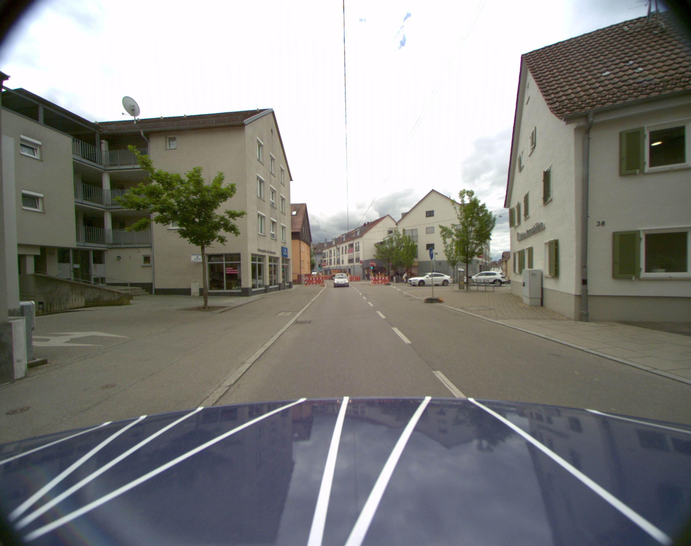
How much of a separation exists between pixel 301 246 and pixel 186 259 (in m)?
22.4

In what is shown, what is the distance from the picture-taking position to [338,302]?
13729mm

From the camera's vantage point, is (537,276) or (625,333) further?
(537,276)

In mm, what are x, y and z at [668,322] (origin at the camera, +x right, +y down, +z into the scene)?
(7639, 1116, 5760)

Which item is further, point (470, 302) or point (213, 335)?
point (470, 302)

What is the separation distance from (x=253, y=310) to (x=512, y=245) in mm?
15229

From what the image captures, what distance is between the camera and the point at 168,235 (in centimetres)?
1635

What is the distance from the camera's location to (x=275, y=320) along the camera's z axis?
9.01 metres

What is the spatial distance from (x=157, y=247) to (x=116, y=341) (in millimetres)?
13031

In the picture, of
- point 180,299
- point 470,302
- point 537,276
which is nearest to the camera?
point 537,276

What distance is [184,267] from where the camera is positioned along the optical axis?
1630 cm

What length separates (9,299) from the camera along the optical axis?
3.52 meters

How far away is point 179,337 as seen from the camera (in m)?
6.54

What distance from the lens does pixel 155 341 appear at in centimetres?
615

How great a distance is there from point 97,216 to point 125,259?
449 cm

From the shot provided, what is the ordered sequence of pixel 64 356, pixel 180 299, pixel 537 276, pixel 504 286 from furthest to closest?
pixel 504 286 > pixel 180 299 > pixel 537 276 > pixel 64 356

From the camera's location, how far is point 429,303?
44.8 ft

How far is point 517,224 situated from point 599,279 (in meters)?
8.18

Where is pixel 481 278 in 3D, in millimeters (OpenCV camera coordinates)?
(14530, 338, 26106)

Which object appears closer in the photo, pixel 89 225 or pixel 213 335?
pixel 213 335

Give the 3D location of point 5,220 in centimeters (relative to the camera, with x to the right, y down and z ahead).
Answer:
(-490, -80, 348)

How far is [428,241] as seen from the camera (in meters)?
41.1

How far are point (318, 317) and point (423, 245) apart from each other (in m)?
35.9
